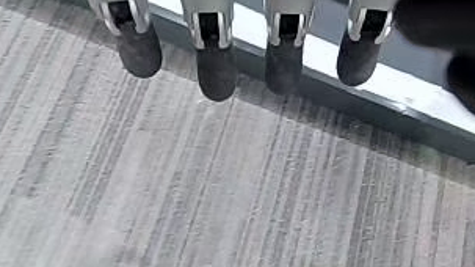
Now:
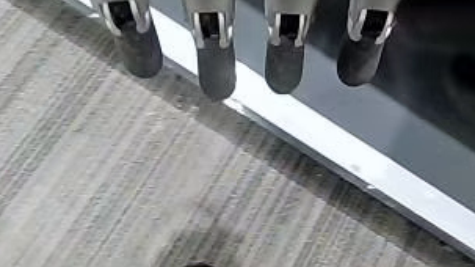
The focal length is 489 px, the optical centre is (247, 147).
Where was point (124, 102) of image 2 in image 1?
[174, 95]
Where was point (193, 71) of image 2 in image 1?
[260, 44]
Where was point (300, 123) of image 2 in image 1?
hidden
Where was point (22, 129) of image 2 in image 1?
[90, 137]
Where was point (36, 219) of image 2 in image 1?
[124, 216]
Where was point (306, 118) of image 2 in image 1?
hidden
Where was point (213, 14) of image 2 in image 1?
on the gripper
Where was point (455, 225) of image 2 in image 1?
out of view
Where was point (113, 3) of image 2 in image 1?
on the gripper
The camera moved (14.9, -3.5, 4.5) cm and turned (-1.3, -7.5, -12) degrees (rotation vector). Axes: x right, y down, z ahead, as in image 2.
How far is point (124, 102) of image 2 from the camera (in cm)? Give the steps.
In image 1: (174, 95)
Lens distortion: small
Corrected for the turn = (174, 95) rotated by (1.3, 7.5, 12) degrees = (251, 77)
Parallax in x = 251 − 124 = 127 px
Pixels from centre = 251 − 247 = 4 px
Depth = (focal length × move right − pixels from centre × move ahead) / parallax = (489 × 14.9 − 4 × 4.5) / 127 = (7286.1 − 18) / 127 = 7268.1 / 127 = 57.2 cm
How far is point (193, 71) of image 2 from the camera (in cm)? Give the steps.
In image 1: (260, 44)
Lens distortion: small
Corrected for the turn = (260, 44) rotated by (1.3, 7.5, 12) degrees = (347, 43)
Parallax in x = 347 − 193 = 154 px
Pixels from centre = 347 − 247 = 100 px
Depth = (focal length × move right − pixels from centre × move ahead) / parallax = (489 × 14.9 − 100 × 4.5) / 154 = (7286.1 − 450) / 154 = 6836.1 / 154 = 44.4 cm
